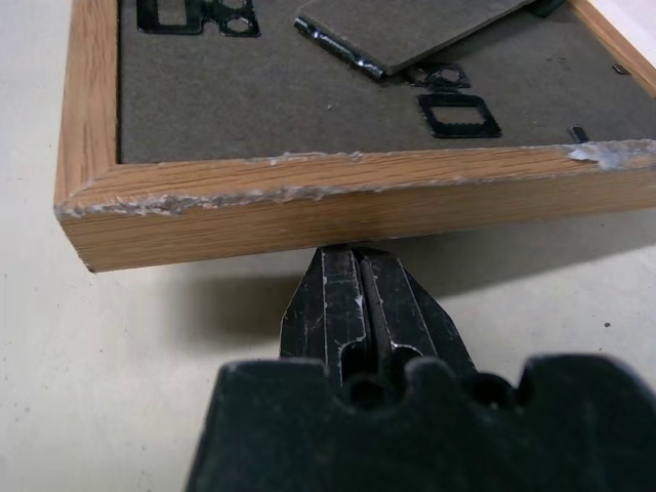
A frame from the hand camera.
extra camera distance pixel x=273, y=30 compared to pixel x=311, y=270: 28 millimeters
extra camera distance pixel x=359, y=92 compared to pixel x=69, y=215: 37 millimeters
extra camera distance pixel x=575, y=341 compared to pixel x=203, y=149: 33 millimeters
pixel x=634, y=345 distance from viewpoint: 120 millimeters
